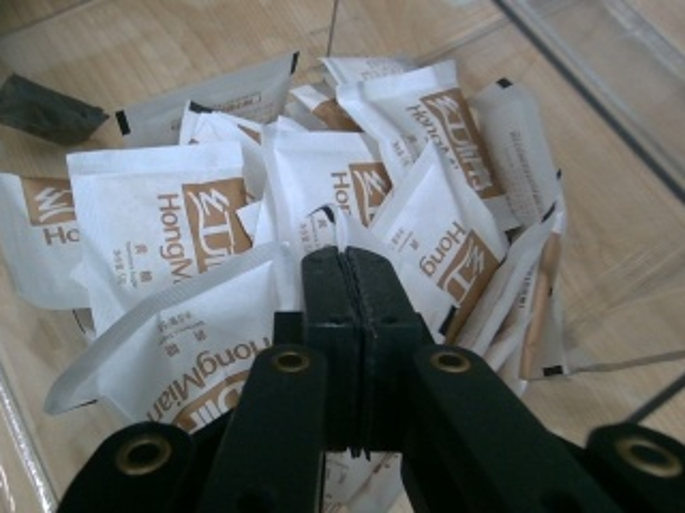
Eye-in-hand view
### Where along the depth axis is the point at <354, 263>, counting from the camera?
Approx. 10.6 centimeters

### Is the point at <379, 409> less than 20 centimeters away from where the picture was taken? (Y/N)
Y

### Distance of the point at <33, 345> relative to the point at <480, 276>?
Approx. 12.7 centimeters

